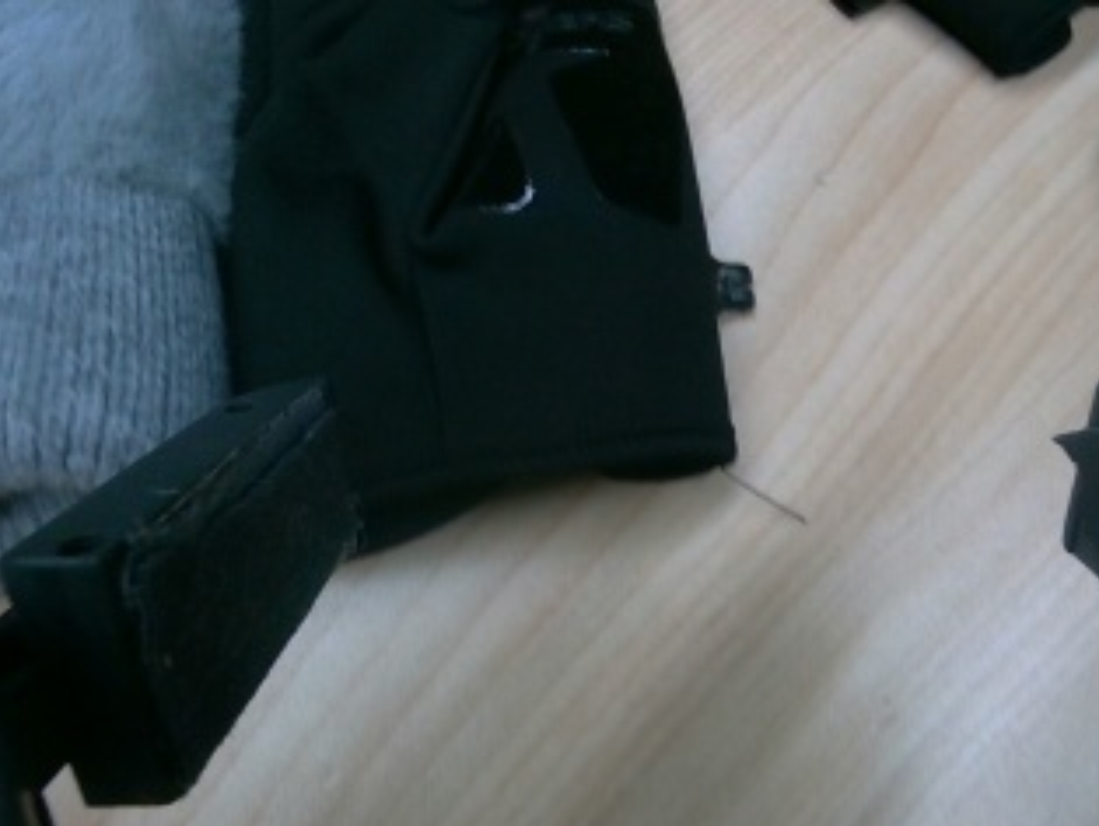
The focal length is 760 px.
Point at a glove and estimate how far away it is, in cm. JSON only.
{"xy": [474, 271], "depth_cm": 14.2}
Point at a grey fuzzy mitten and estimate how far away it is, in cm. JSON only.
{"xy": [71, 89], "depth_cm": 14.0}
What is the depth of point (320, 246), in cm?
14.4
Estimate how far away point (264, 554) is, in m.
0.07
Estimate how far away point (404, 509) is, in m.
0.14
